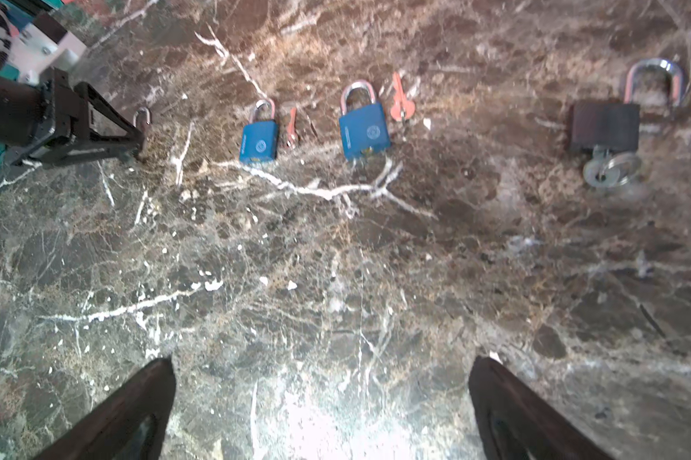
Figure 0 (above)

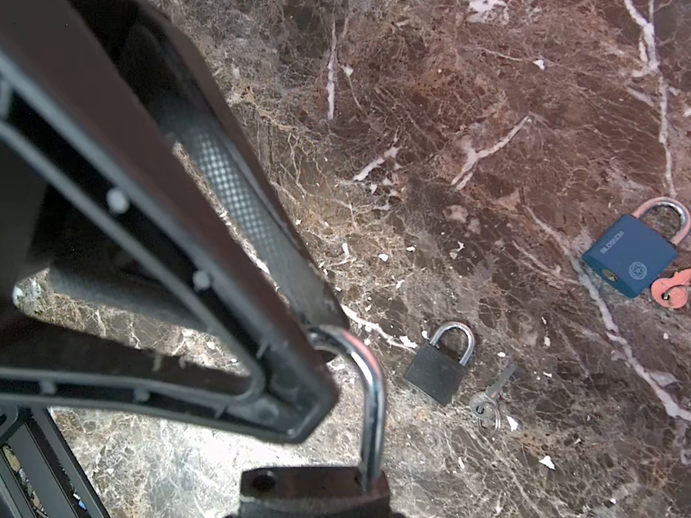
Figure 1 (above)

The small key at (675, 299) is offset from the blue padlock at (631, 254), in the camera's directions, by 2.7 cm to the right, 2.6 cm down and 0.0 cm forward.
